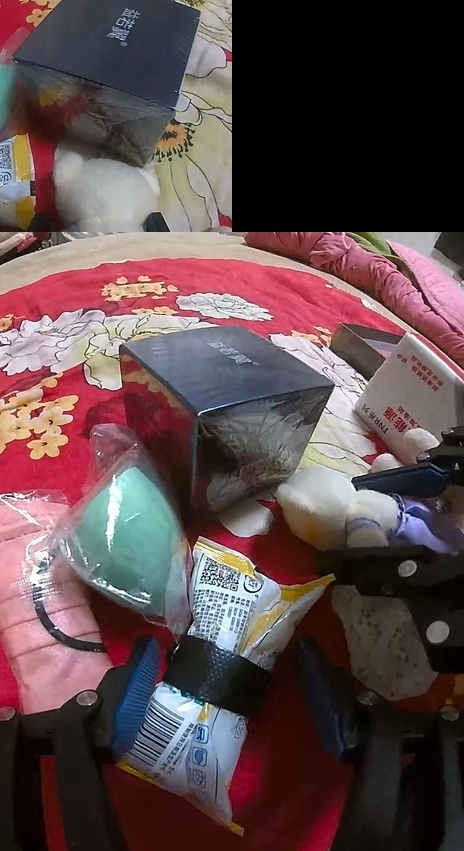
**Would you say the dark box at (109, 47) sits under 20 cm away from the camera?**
Yes.

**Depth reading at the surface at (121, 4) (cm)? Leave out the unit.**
11.7

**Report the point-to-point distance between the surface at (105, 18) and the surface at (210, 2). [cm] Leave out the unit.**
15.3

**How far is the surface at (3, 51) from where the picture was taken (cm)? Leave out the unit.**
12.3

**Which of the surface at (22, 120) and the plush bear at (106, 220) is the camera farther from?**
surface at (22, 120)

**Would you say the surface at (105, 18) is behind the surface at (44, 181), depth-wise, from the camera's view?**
No.

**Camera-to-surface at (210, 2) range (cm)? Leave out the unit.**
20.6

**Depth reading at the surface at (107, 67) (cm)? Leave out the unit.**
9.6

